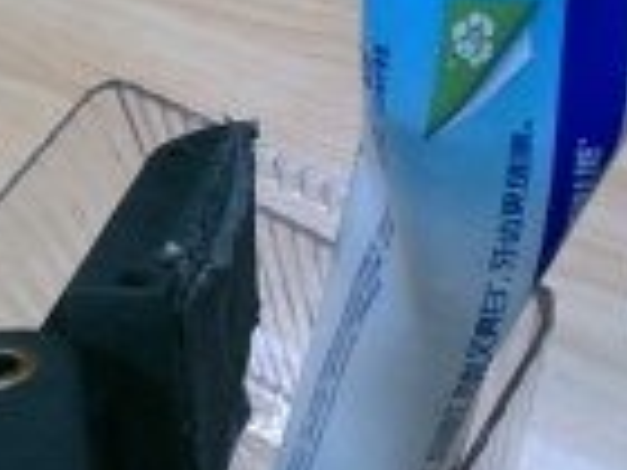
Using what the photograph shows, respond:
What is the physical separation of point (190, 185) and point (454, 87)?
36mm

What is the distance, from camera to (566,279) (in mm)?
299

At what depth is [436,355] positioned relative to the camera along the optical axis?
0.432 feet

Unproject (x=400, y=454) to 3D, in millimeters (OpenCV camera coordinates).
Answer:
(13, 32, 145)

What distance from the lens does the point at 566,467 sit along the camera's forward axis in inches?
10.52

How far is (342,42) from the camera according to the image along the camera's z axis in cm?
37.5

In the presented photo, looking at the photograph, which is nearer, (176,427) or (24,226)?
(176,427)

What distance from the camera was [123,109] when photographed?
21.3 cm

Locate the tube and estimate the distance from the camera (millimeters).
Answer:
[481, 284], 124 millimeters

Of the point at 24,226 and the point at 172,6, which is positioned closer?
the point at 24,226

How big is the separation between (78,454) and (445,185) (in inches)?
2.58

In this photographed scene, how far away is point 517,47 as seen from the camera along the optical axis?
0.370 ft

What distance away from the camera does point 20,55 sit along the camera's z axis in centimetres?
39.2

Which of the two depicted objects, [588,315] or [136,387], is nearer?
[136,387]

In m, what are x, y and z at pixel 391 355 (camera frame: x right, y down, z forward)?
(0.011, 0.017, 0.137)

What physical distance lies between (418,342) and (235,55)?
0.26 m

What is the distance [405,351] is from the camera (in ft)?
0.44
